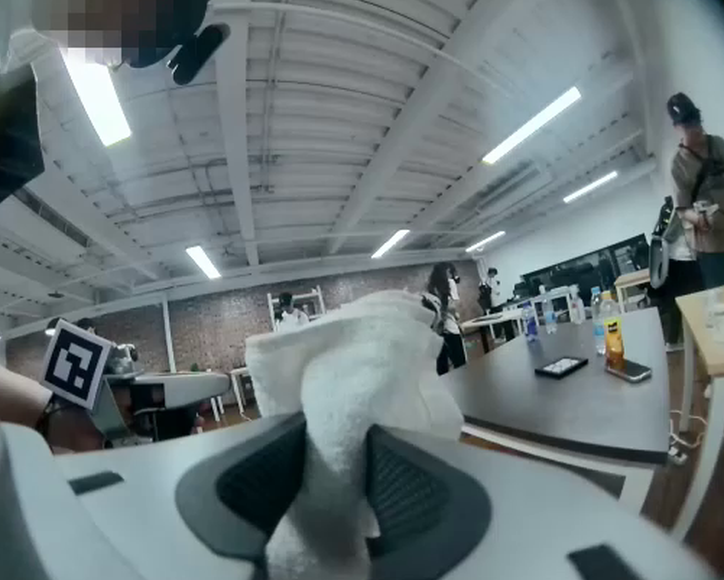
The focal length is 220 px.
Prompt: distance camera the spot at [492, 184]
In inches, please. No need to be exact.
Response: 127

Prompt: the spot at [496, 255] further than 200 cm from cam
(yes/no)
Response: Yes

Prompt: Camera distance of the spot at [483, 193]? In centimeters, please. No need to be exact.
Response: 346

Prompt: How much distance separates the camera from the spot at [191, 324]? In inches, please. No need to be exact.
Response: 132

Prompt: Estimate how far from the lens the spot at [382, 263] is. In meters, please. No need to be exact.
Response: 4.61

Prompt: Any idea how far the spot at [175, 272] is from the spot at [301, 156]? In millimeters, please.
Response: 3245

